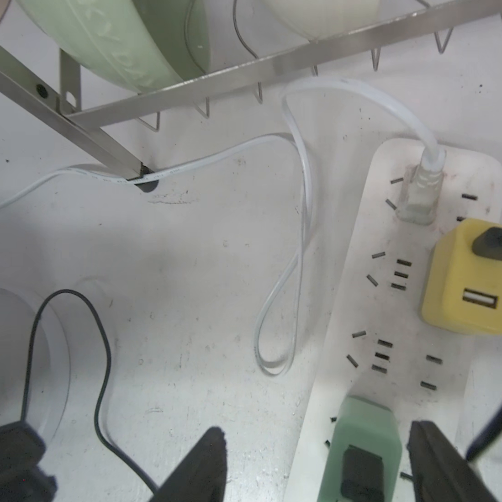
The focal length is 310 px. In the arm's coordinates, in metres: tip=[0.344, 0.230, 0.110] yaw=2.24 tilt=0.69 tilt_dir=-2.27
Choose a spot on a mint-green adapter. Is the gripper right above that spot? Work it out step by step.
Mint-green adapter: pixel (362, 430)
Where the gripper would land: (318, 379)
Error right in the image ~ 0.022 m
Error up in the image ~ -0.012 m
Image right, in the arm's axes = (cos(yaw), sin(yaw)) = (cos(2.24), sin(2.24)) = (-0.620, 0.784)
Image up, in the arm's axes = (-sin(yaw), cos(yaw)) = (-0.784, -0.620)
Move = error right * image right + error up * image up = 0.022 * (-0.620, 0.784) + (-0.012) * (-0.784, -0.620) = (-0.004, 0.025) m
Goal = tip + move = (0.344, 0.230) + (-0.004, 0.025) = (0.340, 0.255) m
Length of the move = sqrt((-0.004)**2 + 0.025**2) = 0.025 m
Lined up (within 0.02 m)? 0.025 >= 0.02, so no
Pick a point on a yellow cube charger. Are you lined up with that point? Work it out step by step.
Yellow cube charger: pixel (465, 282)
Where the gripper would land: (318, 379)
Error right in the image ~ 0.066 m
Error up in the image ~ 0.048 m
Image right, in the arm's axes = (cos(yaw), sin(yaw)) = (cos(2.24), sin(2.24)) = (-0.620, 0.784)
Image up, in the arm's axes = (-sin(yaw), cos(yaw)) = (-0.784, -0.620)
Move = error right * image right + error up * image up = 0.066 * (-0.620, 0.784) + 0.048 * (-0.784, -0.620) = (-0.079, 0.022) m
Goal = tip + move = (0.344, 0.230) + (-0.079, 0.022) = (0.265, 0.252) m
Length of the move = sqrt((-0.079)**2 + 0.022**2) = 0.082 m
Lined up (within 0.02 m)? 0.082 >= 0.02, so no
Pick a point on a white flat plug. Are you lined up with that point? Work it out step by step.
White flat plug: pixel (421, 192)
Where the gripper would land: (318, 379)
Error right in the image ~ 0.061 m
Error up in the image ~ 0.100 m
Image right, in the arm's axes = (cos(yaw), sin(yaw)) = (cos(2.24), sin(2.24)) = (-0.620, 0.784)
Image up, in the arm's axes = (-sin(yaw), cos(yaw)) = (-0.784, -0.620)
Move = error right * image right + error up * image up = 0.061 * (-0.620, 0.784) + 0.100 * (-0.784, -0.620) = (-0.116, -0.014) m
Goal = tip + move = (0.344, 0.230) + (-0.116, -0.014) = (0.228, 0.216) m
Length of the move = sqrt((-0.116)**2 + (-0.014)**2) = 0.117 m
Lined up (within 0.02 m)? 0.117 >= 0.02, so no
